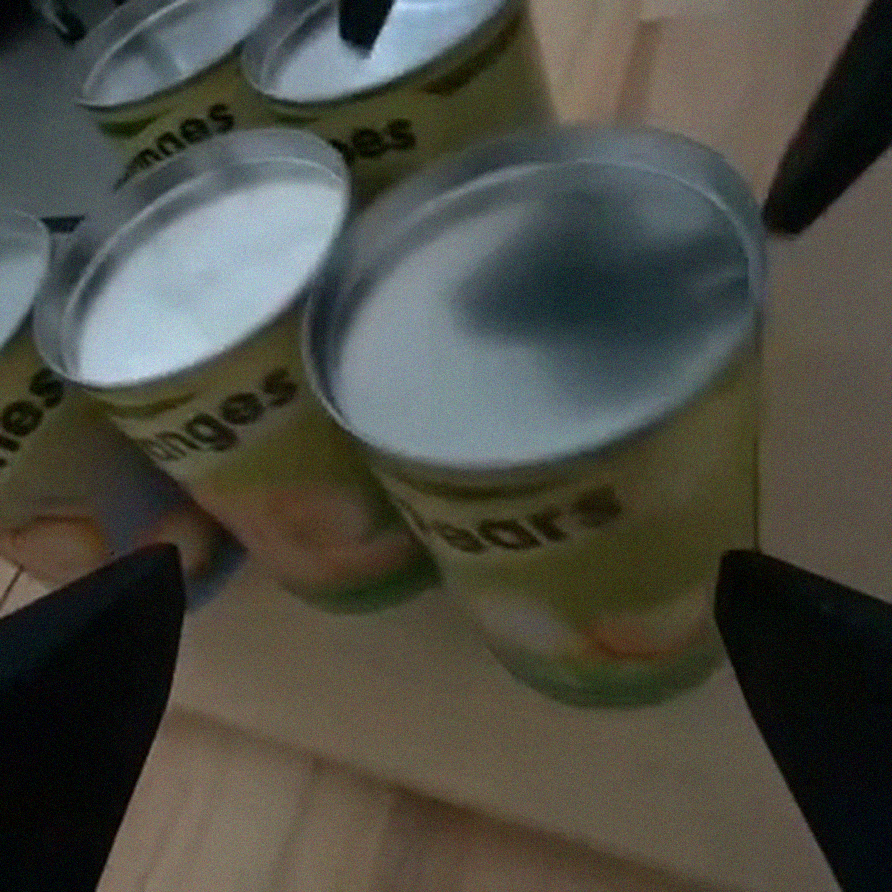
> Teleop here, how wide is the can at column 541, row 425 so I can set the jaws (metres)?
roughly 0.060 m
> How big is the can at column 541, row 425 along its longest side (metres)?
Maybe 0.109 m.
